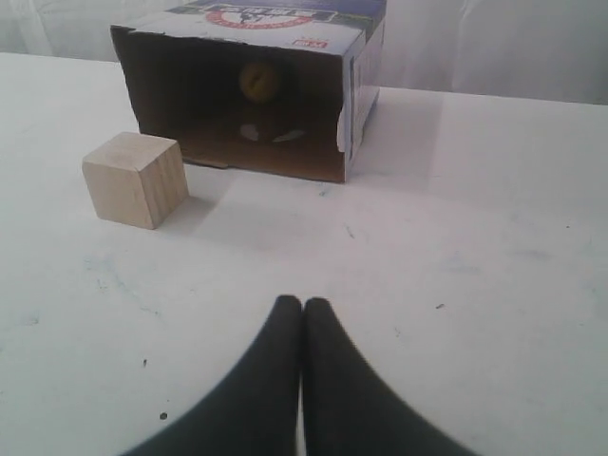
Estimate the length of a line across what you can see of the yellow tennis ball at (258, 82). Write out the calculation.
True size ~ 5.7 cm
Endpoints: (239, 82), (281, 82)
Size in pixels = 281 - 239 = 42 px
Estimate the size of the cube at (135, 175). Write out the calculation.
True size ~ 8.6 cm
Endpoints: (135, 134), (135, 225)
Size in pixels = 225 - 134 = 91 px
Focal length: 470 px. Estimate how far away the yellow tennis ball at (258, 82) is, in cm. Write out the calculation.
Distance = focal length * true size / size in pixels = 470 * 5.7 / 42 = 63.8 cm
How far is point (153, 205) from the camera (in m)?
0.416
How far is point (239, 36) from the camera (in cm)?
45.3
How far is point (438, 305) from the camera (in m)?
0.342
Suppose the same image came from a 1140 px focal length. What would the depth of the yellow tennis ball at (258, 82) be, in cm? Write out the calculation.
Distance = focal length * true size / size in pixels = 1140 * 5.7 / 42 = 154.7 cm
